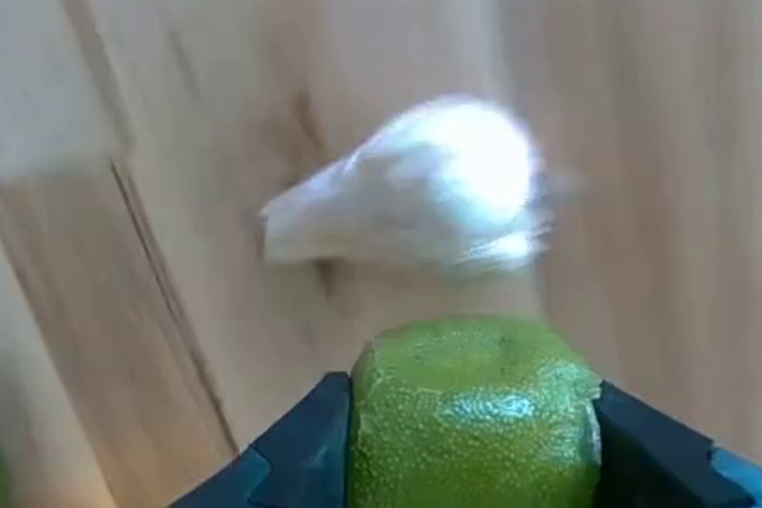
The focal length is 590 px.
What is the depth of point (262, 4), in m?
0.129
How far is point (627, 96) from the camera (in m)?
0.133
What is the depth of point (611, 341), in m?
0.152
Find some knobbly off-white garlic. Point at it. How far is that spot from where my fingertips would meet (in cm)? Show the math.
Where the fingertips would meet: pixel (480, 400), depth: about 10.9 cm
Knobbly off-white garlic: pixel (422, 202), depth: about 10.7 cm
Ahead = object depth - fingertip depth = 10.7 - 10.9 = -0.2 cm
Right of the fingertips: about -1.1 cm
Down from the fingertips: about -3.6 cm
Distance = sqrt(ahead^2 + right^2 + down^2) = sqrt((-0.2)^2 + (-1.1)^2 + (-3.6)^2) = 3.8 cm
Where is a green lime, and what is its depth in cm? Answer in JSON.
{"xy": [474, 436], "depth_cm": 8.8}
